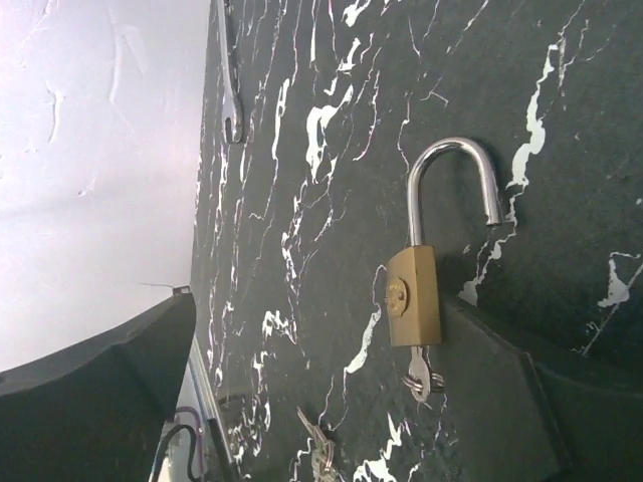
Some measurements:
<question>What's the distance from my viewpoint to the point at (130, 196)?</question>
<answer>536mm</answer>
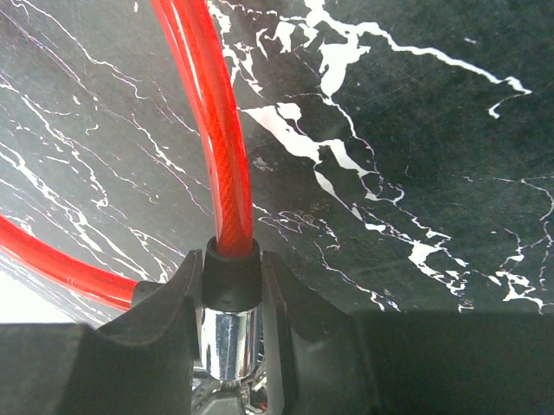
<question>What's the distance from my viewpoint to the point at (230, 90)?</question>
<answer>110mm</answer>
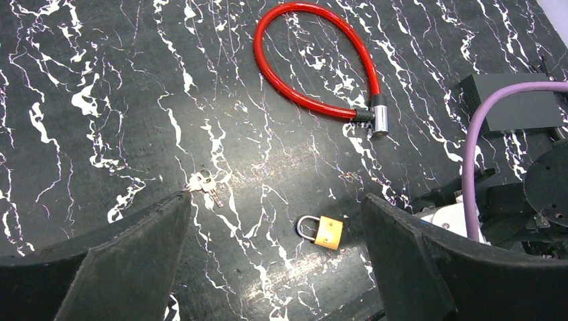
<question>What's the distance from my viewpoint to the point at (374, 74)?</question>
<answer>438mm</answer>
